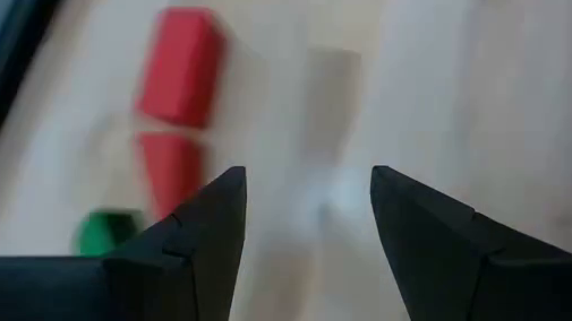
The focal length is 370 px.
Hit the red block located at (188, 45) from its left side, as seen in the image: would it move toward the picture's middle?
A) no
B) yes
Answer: B
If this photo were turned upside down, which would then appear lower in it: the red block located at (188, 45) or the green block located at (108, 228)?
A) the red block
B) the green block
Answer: A
